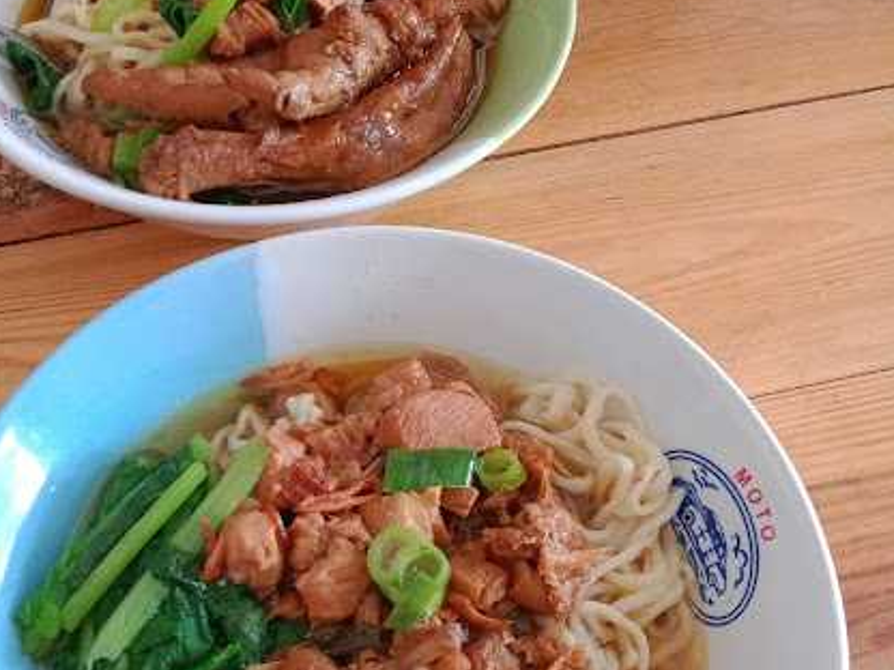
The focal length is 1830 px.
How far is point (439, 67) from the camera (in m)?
0.487
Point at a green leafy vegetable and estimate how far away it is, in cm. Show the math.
Location: (95, 544)
Endpoints: (22, 647), (188, 447)
Apparent size = sqrt((188 - 22)**2 + (647 - 447)**2) = 260 px
True size ~ 5.6 cm
Distance from the camera = focal length * true size / apparent size = 1830 * 5.6 / 260 = 39.4 cm
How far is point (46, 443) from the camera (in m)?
0.390
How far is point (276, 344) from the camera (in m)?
0.423
